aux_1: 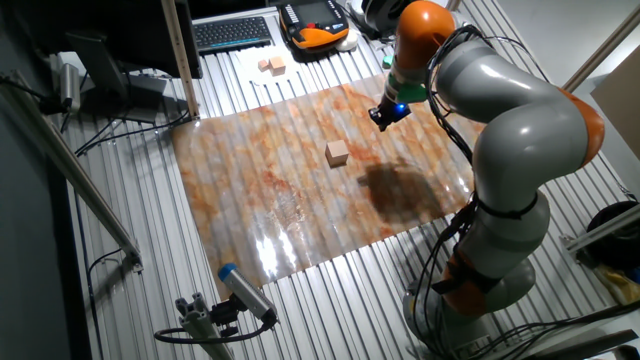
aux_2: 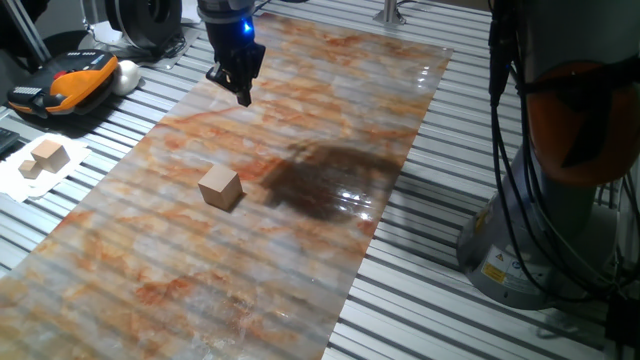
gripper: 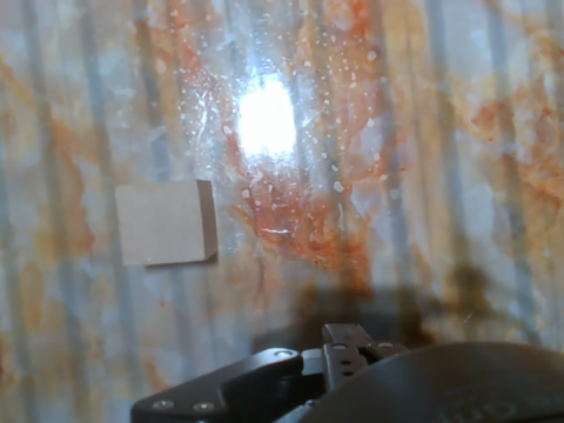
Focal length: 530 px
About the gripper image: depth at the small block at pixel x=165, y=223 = 37 cm
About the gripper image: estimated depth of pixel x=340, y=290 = 43 cm
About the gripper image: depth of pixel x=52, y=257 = 43 cm
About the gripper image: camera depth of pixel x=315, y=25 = 42 cm
